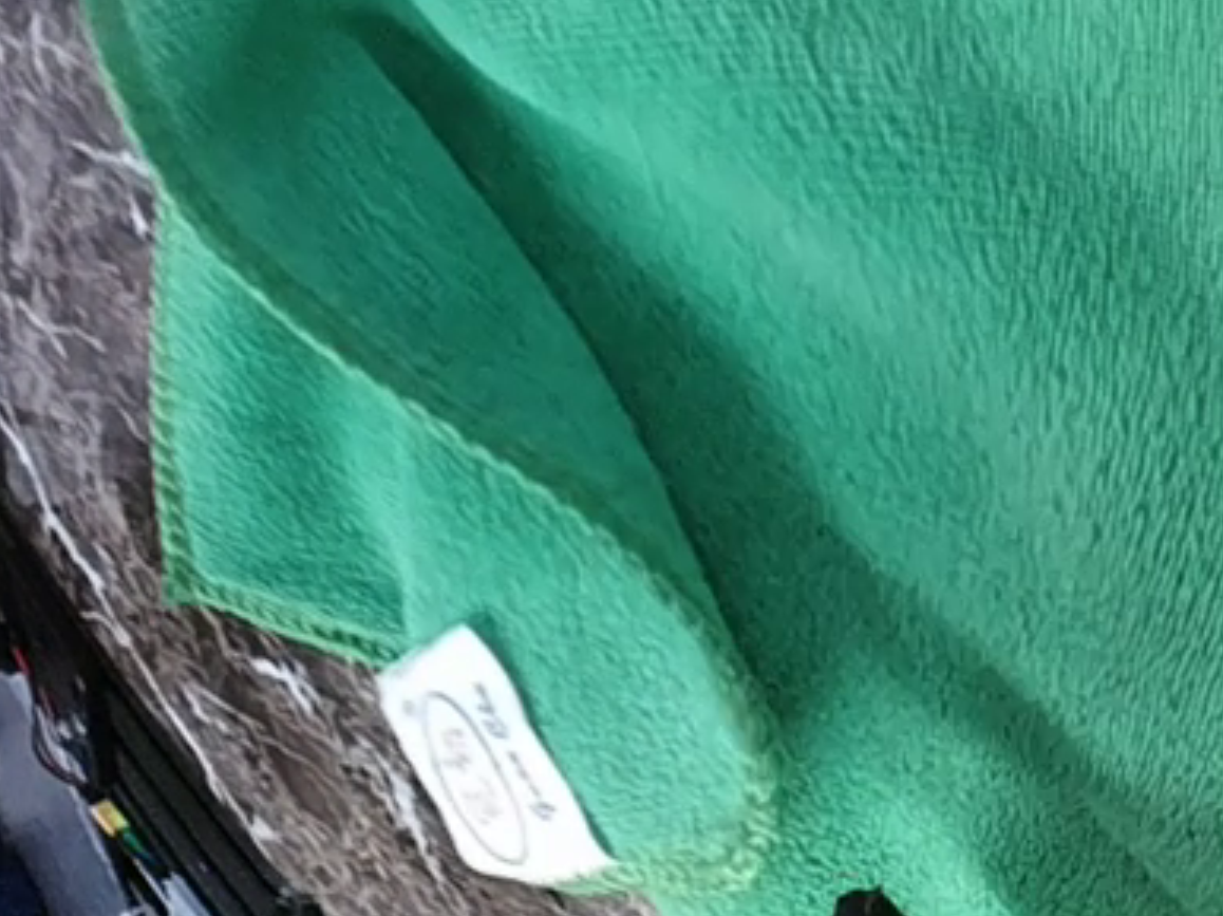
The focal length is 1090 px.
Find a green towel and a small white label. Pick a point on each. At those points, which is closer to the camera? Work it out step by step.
Green towel: at (891, 207), depth: about 8.9 cm
Small white label: at (511, 809), depth: about 12.9 cm
Comparison: 8.9 < 12.9
Closer: green towel
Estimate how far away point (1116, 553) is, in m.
0.082
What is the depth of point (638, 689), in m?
0.115
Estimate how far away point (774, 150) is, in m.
0.096
